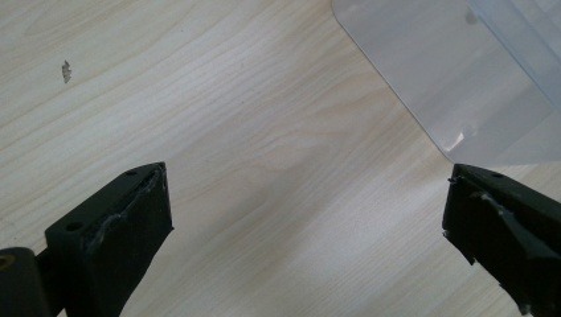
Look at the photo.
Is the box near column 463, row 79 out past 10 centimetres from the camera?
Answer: Yes.
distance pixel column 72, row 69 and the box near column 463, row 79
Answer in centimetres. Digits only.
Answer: 28
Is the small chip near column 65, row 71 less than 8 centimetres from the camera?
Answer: No.
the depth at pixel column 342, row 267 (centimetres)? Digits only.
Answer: 19
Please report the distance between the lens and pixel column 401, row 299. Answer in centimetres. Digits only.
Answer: 19
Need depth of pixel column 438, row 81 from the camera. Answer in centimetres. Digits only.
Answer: 21
